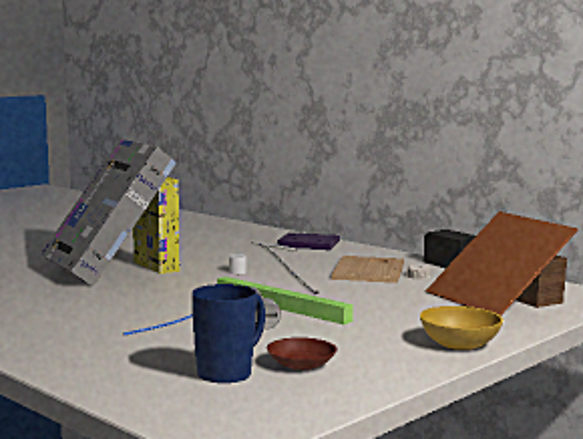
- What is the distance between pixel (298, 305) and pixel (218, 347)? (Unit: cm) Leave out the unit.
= 29.5
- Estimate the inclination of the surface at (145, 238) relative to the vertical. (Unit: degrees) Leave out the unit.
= 0
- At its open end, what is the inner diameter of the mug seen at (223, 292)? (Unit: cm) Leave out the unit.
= 6.9
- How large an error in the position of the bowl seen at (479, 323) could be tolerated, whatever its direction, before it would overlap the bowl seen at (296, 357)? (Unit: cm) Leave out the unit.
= 12.4
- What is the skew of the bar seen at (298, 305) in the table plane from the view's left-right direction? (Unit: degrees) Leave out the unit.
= 39
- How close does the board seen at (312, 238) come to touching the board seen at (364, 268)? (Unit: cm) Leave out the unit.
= 7.8
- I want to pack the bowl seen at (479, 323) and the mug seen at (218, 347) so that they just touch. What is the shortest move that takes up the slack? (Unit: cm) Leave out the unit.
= 19.8
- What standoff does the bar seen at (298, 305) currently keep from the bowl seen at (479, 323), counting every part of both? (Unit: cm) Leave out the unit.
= 10.5
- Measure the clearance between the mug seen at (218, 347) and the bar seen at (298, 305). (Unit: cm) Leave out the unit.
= 17.5
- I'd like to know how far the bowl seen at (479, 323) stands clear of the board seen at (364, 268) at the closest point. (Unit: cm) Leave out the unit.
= 25.5
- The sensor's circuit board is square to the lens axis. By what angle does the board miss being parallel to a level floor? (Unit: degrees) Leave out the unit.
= 79
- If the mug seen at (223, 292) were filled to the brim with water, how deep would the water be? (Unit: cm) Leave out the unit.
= 9.1
